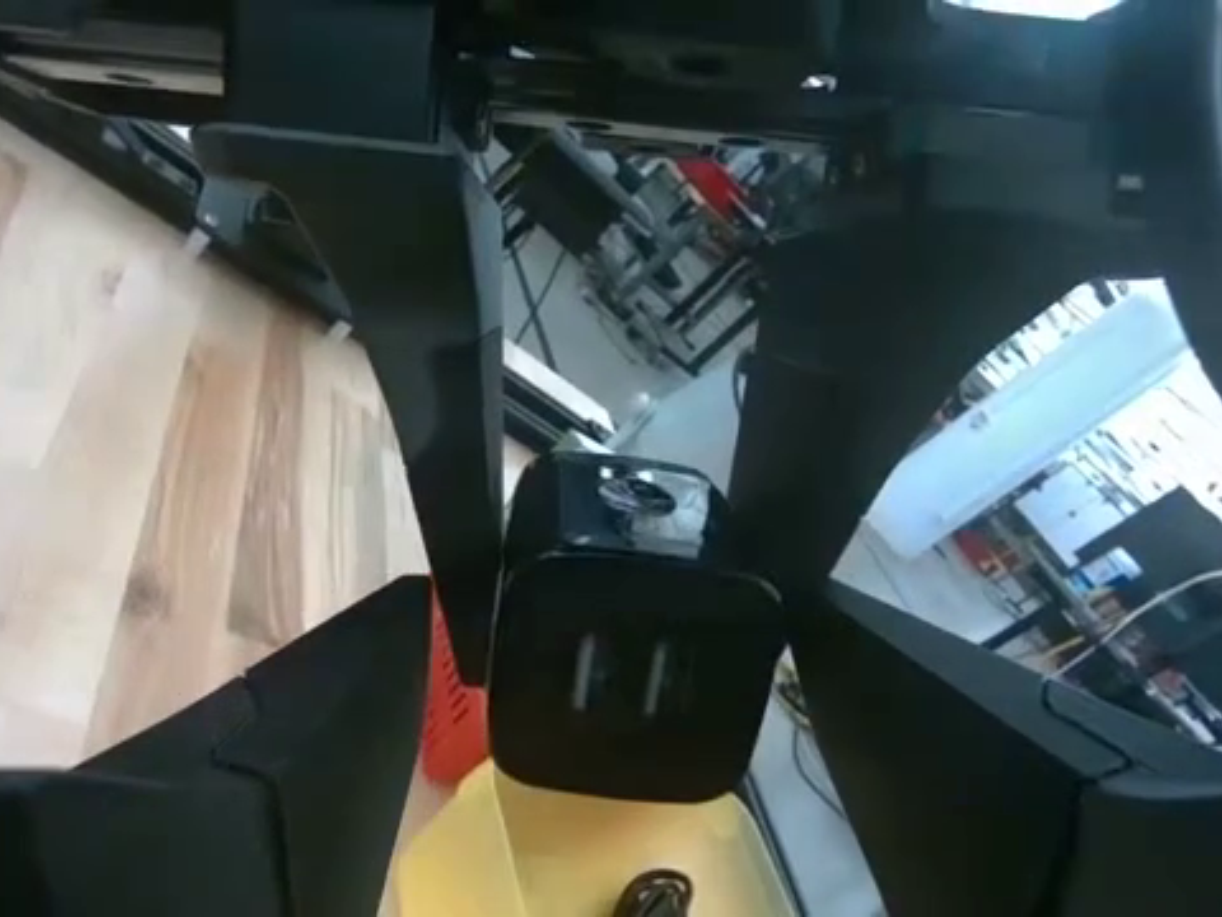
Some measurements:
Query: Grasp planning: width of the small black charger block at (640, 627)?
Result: Something like 3.2 cm.
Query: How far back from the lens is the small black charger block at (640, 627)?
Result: About 9.3 cm from the camera.
